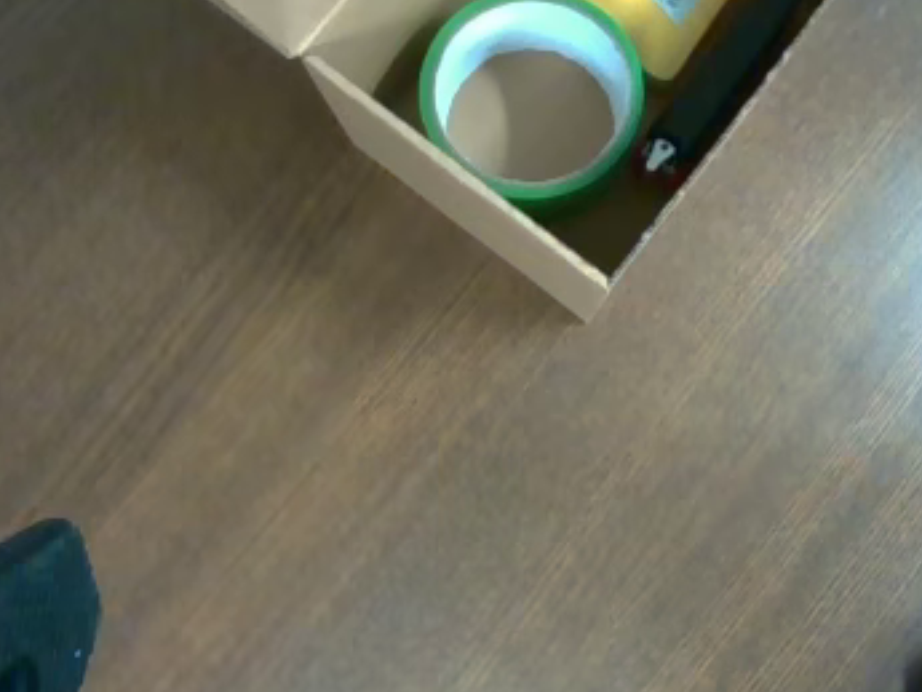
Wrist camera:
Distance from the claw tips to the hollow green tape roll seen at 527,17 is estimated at 30.1 centimeters.
